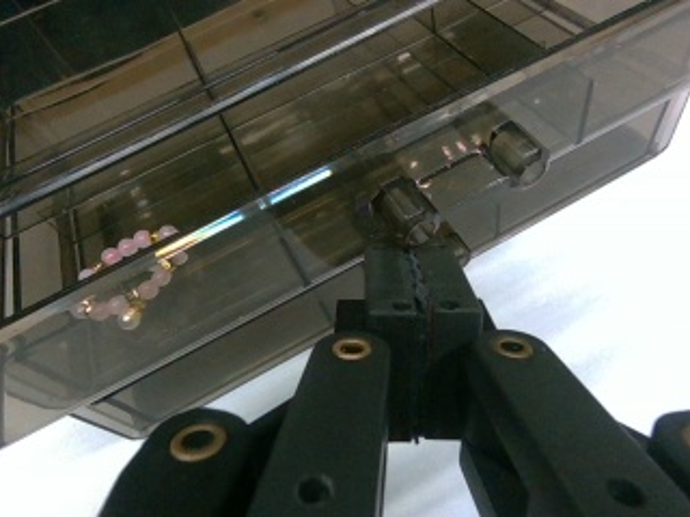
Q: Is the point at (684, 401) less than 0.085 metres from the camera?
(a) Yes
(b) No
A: (b) No
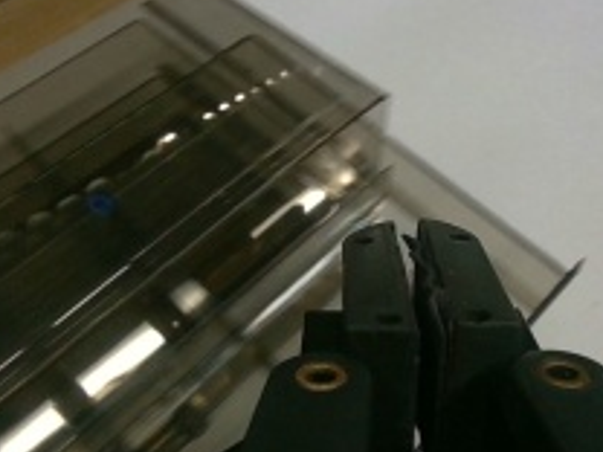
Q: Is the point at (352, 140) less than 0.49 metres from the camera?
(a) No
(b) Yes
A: (b) Yes
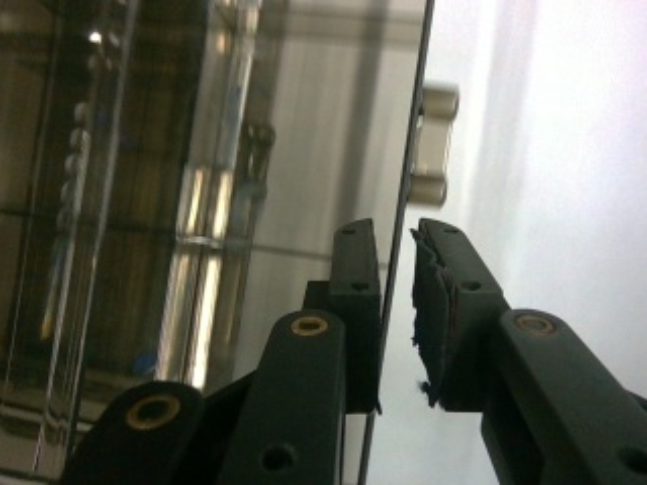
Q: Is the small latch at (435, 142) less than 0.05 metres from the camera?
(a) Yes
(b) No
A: (b) No
